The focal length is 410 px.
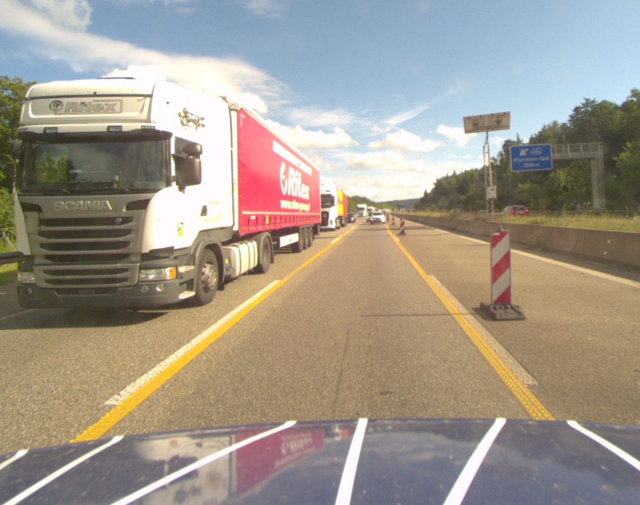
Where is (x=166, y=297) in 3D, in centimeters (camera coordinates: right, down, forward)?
(-215, 62, 618)

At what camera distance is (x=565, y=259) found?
11.9 m

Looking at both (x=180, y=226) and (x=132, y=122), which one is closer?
(x=132, y=122)

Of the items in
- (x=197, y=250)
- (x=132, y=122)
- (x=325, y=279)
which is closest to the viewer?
(x=132, y=122)

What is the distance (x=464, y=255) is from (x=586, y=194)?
48.9 m

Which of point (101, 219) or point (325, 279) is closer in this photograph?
point (101, 219)

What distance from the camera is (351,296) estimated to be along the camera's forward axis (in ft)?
26.6

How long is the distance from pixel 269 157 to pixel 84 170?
465 cm

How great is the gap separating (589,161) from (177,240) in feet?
199

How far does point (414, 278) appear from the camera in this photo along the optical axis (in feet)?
32.4

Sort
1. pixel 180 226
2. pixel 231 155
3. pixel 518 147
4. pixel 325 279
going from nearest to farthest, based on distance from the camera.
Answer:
pixel 180 226 → pixel 231 155 → pixel 325 279 → pixel 518 147

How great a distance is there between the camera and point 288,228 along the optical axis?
13.7 m

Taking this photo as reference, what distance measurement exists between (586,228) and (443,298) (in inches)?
318

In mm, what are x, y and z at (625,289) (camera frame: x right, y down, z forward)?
(5931, 722, 7386)

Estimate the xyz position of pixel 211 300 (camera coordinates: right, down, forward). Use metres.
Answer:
(-1.87, 0.82, 7.56)

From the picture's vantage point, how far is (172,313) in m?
6.37

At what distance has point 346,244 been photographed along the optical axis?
2074cm

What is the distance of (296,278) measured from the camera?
1075 cm

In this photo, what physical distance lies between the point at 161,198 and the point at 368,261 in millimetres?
8370

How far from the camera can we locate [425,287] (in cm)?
870

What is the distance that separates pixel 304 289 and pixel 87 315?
165 inches

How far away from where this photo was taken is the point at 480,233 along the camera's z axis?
2311 centimetres

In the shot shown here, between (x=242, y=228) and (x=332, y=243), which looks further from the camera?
(x=332, y=243)
